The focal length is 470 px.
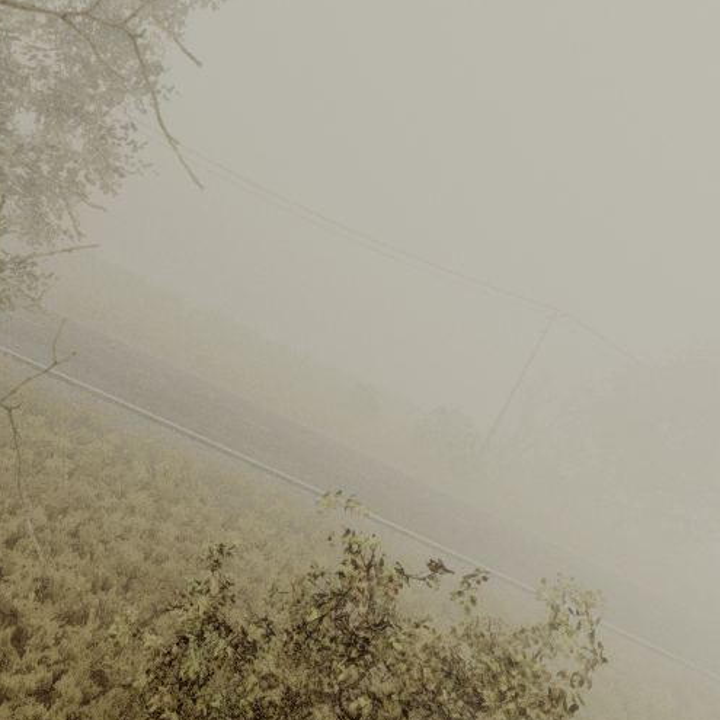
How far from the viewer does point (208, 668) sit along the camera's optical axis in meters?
4.85

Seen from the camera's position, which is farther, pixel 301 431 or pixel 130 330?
pixel 130 330

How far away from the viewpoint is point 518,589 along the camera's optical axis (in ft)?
57.1

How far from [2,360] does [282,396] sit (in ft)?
48.1

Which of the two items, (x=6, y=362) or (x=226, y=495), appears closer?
(x=226, y=495)

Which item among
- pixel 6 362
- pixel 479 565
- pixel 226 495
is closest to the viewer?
pixel 226 495

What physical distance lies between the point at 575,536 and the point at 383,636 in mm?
27891

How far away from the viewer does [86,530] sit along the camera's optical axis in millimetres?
9829

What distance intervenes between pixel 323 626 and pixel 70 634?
489cm

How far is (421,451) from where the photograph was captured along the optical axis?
30350 mm

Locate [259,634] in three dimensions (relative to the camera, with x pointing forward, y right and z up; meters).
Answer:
(5.44, -1.25, -3.40)

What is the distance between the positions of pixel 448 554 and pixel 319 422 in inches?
443

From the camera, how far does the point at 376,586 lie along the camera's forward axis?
5584 millimetres

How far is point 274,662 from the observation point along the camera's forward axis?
5.38 m

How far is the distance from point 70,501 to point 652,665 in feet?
65.9

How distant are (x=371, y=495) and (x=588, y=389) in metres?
22.2

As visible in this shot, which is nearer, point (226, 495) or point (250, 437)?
point (226, 495)

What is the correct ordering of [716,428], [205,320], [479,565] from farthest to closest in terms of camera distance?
[205,320], [716,428], [479,565]

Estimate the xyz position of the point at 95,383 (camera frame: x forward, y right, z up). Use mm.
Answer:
(16577, -9771, -917)

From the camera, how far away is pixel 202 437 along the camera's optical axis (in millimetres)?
16652

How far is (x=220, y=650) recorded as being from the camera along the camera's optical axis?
4.81m
